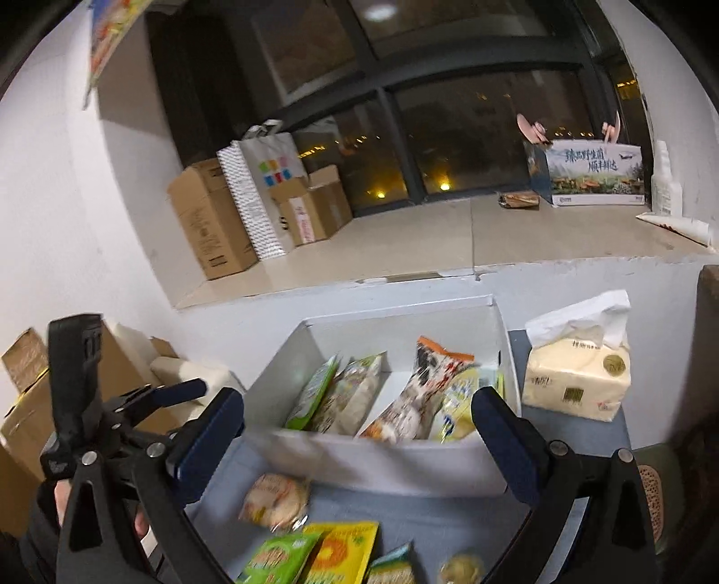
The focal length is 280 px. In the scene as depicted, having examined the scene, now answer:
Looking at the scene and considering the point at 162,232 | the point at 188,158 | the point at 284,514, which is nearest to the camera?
the point at 284,514

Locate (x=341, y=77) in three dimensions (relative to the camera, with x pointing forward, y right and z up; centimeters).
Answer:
(69.4, -4.3, 79.9)

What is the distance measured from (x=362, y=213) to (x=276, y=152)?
383 mm

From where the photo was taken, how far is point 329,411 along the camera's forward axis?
1.108 ft

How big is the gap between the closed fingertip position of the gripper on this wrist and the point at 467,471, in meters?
0.150

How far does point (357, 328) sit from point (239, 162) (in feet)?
2.130

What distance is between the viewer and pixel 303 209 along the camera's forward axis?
781 mm

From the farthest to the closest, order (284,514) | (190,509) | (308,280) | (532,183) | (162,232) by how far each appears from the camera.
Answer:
(162,232), (532,183), (308,280), (190,509), (284,514)

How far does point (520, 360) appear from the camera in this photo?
1.150ft

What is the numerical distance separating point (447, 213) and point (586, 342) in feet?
1.728

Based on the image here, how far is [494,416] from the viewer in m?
0.085

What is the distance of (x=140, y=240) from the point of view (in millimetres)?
689

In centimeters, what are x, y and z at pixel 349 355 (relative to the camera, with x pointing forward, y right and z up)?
(43.7, -0.7, -7.1)

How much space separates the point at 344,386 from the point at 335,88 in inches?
36.05

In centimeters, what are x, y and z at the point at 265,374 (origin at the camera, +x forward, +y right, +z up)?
(33.6, -11.4, -8.3)

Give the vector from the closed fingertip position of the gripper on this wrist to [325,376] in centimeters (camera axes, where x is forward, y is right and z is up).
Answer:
(25.5, -4.2, -5.7)

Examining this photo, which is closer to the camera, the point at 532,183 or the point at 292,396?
the point at 292,396

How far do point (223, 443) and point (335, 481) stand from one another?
247 millimetres

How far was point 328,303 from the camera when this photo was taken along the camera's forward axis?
20.15 inches

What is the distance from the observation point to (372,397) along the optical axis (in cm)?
39.7

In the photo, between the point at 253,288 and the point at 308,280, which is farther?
the point at 253,288

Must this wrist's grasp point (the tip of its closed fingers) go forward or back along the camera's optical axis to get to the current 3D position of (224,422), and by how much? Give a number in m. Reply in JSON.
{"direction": "back", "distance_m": 0.043}

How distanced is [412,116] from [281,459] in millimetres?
949

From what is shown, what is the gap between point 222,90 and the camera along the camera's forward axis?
857 mm

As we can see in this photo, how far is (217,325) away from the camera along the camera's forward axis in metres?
0.726

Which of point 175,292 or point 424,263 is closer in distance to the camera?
point 424,263

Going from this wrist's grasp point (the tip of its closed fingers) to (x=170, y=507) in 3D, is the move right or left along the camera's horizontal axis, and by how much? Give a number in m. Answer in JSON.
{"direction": "left", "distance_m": 0.044}
